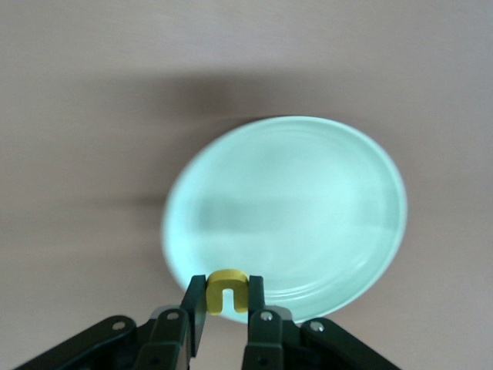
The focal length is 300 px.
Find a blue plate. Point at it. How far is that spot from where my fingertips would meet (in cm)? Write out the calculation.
Where the fingertips would meet: at (228, 294), depth ≈ 16.4 cm
Blue plate: at (293, 200), depth ≈ 25.3 cm
Ahead = object depth - fingertip depth = 25.3 - 16.4 = 8.9 cm
Right of the fingertips ≈ 4.9 cm
Down from the fingertips ≈ -4.7 cm
Straight-line distance = sqrt(ahead^2 + right^2 + down^2) = sqrt(8.9^2 + 4.9^2 + (-4.7)^2) = 11.2 cm
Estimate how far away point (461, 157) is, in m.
0.255
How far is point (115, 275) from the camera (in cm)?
27.7
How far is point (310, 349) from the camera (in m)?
0.104
